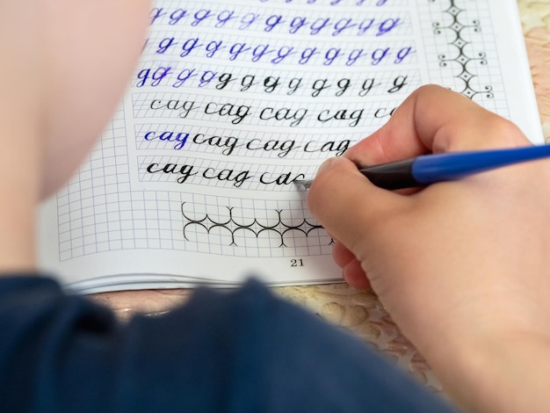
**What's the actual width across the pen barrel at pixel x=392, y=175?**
1.0 cm

